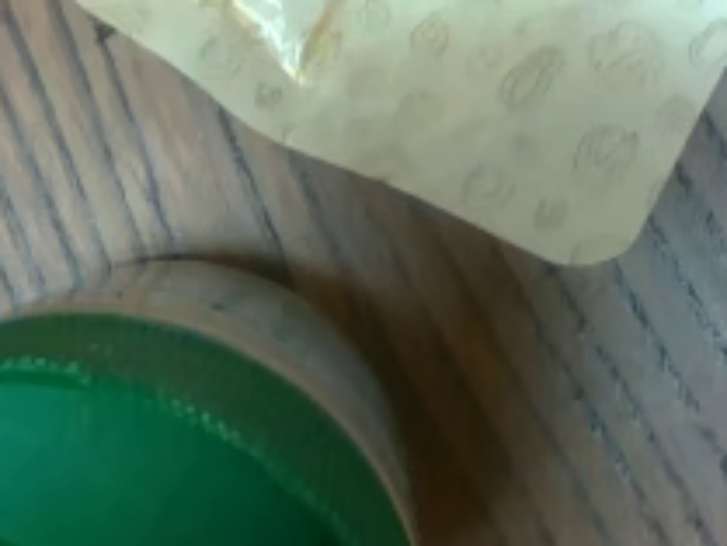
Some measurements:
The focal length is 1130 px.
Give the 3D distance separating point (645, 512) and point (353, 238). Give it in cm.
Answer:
5.9 centimetres
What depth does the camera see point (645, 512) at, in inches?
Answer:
6.9 inches
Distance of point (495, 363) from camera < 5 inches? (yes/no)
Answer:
No
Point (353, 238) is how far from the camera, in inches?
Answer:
6.7 inches
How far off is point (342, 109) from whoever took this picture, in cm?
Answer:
13.9 centimetres
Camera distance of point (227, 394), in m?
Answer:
0.099 metres
